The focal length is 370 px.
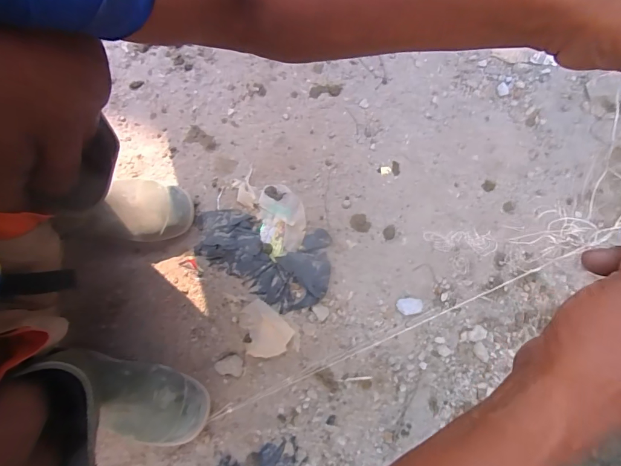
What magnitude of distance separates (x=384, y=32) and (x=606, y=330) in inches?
8.72

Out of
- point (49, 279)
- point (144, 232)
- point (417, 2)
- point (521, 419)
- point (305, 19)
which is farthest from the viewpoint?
point (144, 232)

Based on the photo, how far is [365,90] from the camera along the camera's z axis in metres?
0.683

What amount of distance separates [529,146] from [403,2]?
551mm

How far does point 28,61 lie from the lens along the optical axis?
0.212 metres

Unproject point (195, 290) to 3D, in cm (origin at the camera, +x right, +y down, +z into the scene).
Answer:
(-18.8, 9.4, 60.1)

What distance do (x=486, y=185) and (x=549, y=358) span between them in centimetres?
54.2

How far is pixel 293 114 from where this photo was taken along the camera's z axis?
0.677 m

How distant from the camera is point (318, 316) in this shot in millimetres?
608

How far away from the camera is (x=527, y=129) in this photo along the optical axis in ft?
2.205

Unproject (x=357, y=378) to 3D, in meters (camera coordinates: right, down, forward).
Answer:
(0.076, 0.236, 0.595)

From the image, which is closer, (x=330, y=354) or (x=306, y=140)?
(x=330, y=354)

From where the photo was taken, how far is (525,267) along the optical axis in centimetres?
63.0

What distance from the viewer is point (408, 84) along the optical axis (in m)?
0.679

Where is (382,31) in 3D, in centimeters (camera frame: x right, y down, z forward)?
(5.0, -14.1, 25.7)

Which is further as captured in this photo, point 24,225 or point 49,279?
point 49,279

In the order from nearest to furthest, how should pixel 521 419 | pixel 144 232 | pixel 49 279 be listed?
pixel 521 419
pixel 49 279
pixel 144 232

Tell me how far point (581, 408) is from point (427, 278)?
466 millimetres

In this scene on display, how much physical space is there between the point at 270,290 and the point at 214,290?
0.092 metres

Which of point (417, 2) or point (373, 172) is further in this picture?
point (373, 172)

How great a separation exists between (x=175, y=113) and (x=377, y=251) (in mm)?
439

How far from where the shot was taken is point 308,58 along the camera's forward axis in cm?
31.6

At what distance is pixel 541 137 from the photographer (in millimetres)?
666
